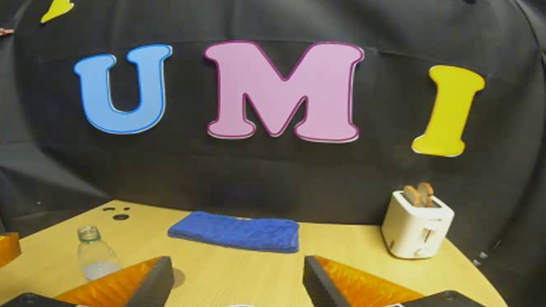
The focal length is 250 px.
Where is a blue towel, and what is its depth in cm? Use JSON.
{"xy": [260, 233], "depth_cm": 65.5}
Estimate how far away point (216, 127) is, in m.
0.597
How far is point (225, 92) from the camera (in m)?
0.545
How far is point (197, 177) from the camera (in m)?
0.690
